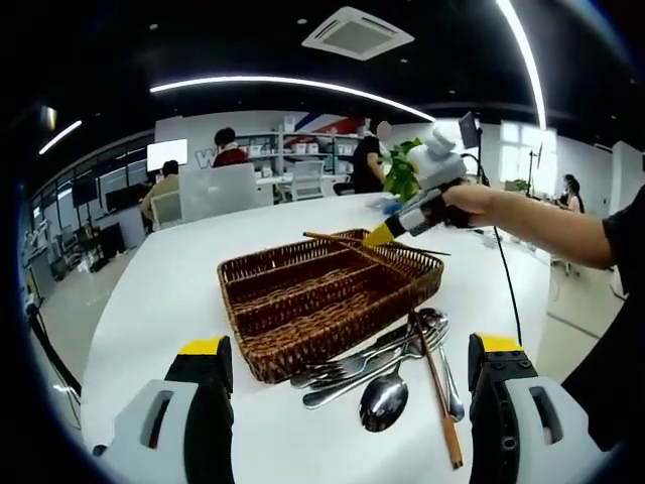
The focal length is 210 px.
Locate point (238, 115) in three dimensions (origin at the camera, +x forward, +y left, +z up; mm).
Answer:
(3374, 2033, 2673)

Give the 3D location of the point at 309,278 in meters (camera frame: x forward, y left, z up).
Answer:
(0.394, 0.053, -0.059)

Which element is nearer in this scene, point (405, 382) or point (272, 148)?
point (405, 382)

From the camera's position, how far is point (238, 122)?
11.268 ft

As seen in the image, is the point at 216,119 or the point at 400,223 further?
the point at 216,119

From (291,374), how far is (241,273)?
0.24 meters

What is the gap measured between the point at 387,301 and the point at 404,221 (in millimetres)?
108

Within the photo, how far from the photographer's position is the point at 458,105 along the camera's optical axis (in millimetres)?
2954

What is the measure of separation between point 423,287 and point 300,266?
0.700 feet

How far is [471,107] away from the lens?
280.1 cm

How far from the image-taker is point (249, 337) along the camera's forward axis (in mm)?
253

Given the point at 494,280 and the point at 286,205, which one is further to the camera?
the point at 286,205

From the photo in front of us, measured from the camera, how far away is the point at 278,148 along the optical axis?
3.93m

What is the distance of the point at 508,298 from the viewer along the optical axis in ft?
1.02

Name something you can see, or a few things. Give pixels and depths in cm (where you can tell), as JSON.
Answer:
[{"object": "handle", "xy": [316, 235]}, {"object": "spoon", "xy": [383, 400], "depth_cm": 16.8}, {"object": "white table", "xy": [170, 291], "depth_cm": 33.6}]

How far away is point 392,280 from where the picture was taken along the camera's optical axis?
1.145 ft

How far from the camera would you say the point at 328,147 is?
3.49 m

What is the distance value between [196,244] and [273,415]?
616mm
